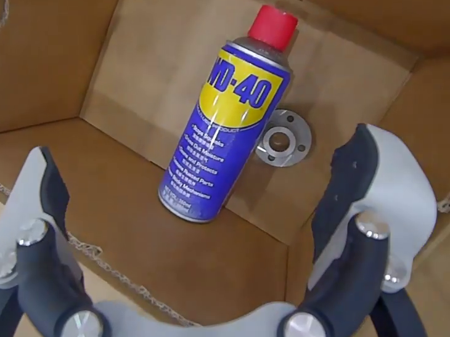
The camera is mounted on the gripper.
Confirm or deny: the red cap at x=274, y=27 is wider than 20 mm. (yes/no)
yes

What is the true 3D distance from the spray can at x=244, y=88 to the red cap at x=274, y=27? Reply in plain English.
The straight-line distance between the spray can at x=244, y=88 and the red cap at x=274, y=27 is 55 mm.

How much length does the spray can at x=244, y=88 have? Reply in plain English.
The estimated length of the spray can at x=244, y=88 is 195 mm.

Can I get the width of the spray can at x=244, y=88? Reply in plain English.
The width of the spray can at x=244, y=88 is 60 mm.

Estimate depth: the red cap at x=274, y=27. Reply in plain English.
Seen from the camera, the red cap at x=274, y=27 lies at a depth of 231 mm.

